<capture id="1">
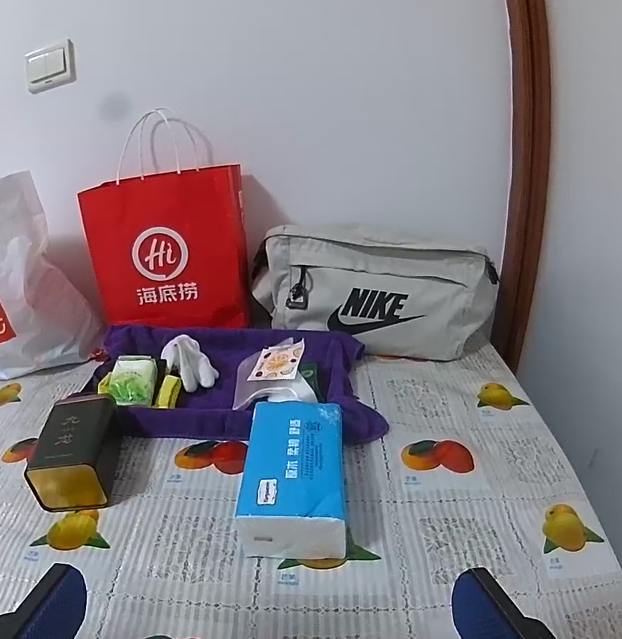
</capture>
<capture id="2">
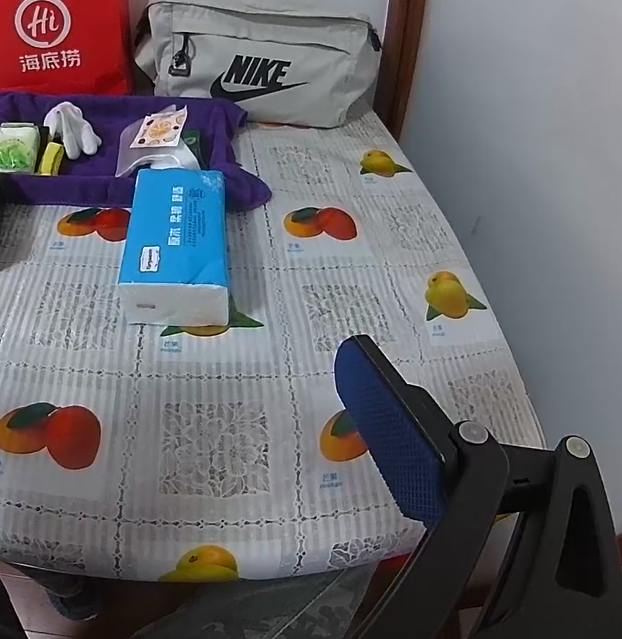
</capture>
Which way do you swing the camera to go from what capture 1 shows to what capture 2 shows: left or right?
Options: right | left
right
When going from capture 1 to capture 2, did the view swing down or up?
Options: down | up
down
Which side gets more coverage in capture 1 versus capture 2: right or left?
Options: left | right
left
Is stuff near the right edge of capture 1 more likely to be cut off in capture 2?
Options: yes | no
no
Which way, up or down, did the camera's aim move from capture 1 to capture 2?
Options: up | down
down
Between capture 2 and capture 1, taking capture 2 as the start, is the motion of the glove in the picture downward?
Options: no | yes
yes
